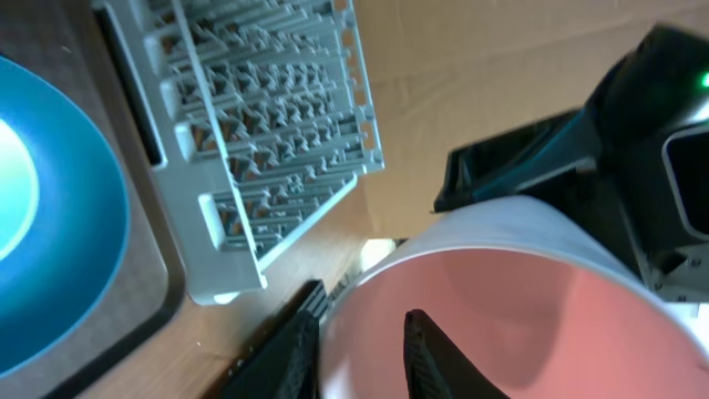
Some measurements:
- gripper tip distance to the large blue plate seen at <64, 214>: 30 centimetres
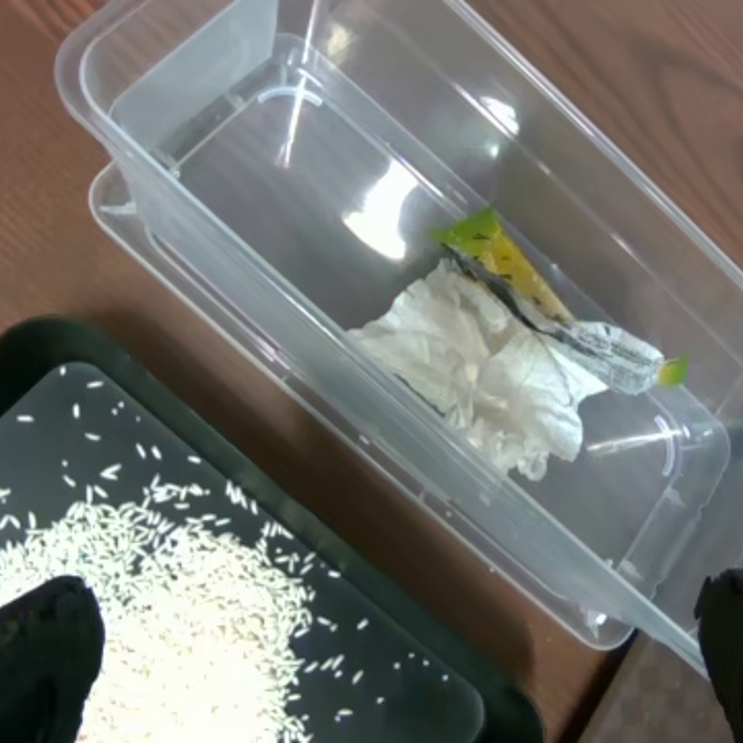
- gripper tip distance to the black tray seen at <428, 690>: 23 centimetres
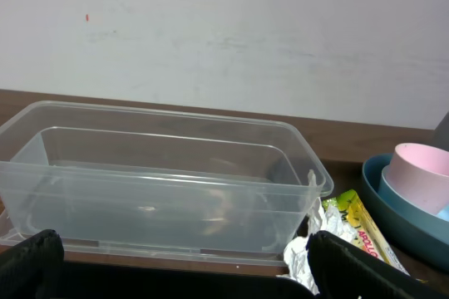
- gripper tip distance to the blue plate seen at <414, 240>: 32 centimetres
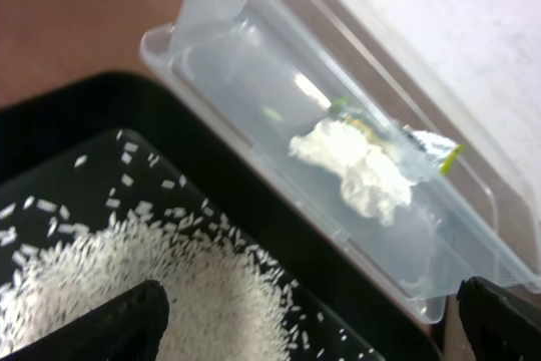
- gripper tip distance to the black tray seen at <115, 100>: 16 centimetres
